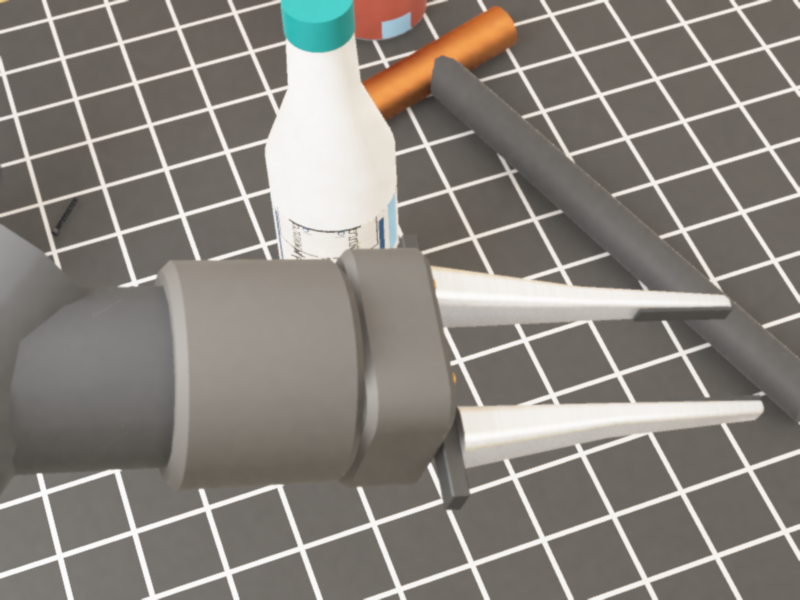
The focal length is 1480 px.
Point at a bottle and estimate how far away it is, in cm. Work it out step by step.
Position in the image: (329, 142)
Opposite edges: (270, 133), (388, 127)
Size in pixels = sqrt((388 - 270)**2 + (133 - 127)**2) = 118 px
Actual size ~ 5.3 cm
Depth = focal length * actual size / size in pixels = 1480 * 5.3 / 118 = 66.5 cm
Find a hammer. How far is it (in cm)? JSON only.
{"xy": [576, 190], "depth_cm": 81.2}
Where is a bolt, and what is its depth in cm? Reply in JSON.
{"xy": [64, 217], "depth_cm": 83.6}
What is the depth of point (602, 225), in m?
0.801
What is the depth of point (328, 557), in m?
0.712
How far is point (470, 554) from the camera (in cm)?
71.2
